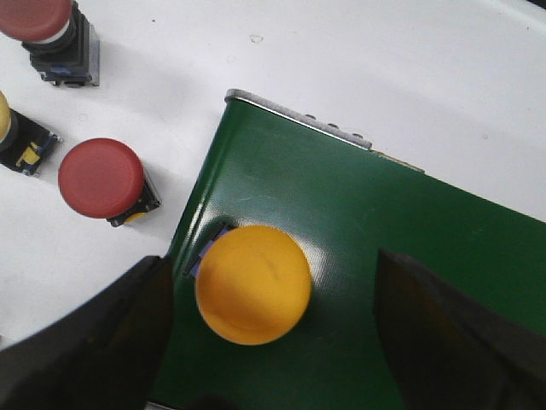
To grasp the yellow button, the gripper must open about 38mm.
